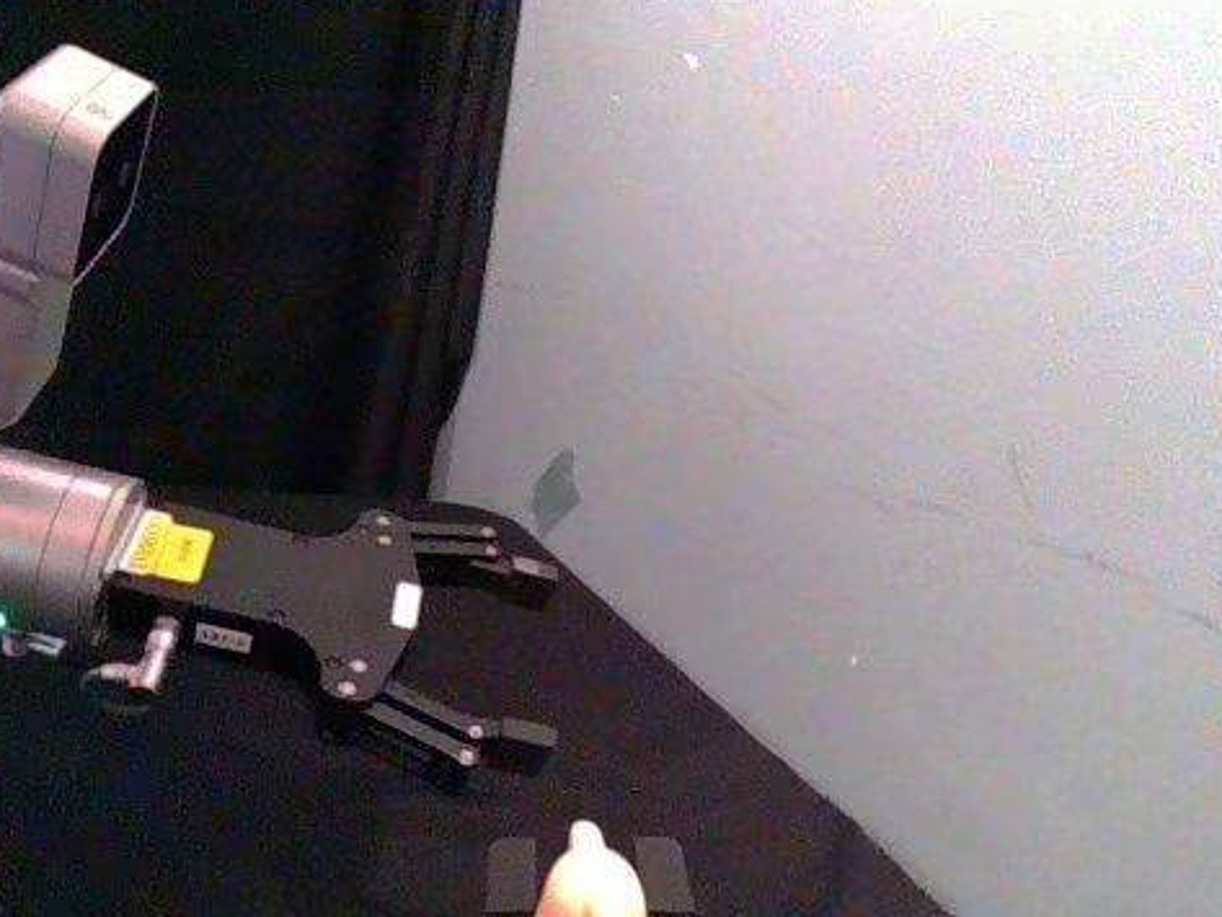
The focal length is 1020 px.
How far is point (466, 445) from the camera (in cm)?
97.5
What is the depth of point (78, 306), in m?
0.820
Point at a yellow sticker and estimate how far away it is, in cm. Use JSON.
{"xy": [171, 548], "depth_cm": 33.2}
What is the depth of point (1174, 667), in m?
0.397
